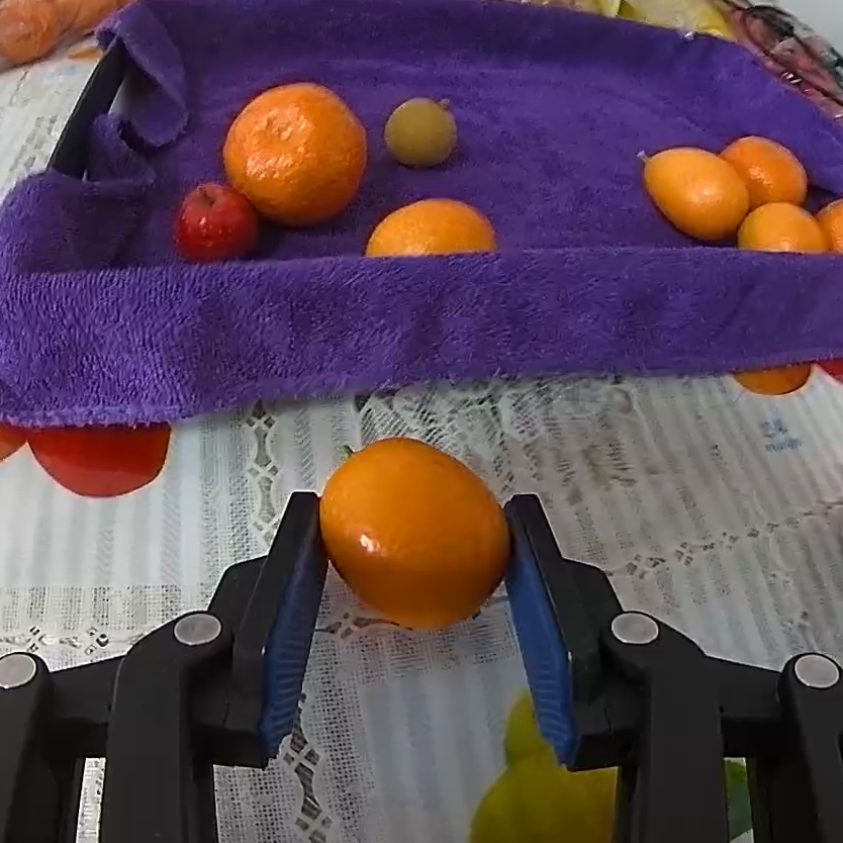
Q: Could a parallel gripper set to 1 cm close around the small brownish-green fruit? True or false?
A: False
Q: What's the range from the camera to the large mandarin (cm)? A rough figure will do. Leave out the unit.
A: 16
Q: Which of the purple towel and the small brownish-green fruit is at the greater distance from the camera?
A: small brownish-green fruit
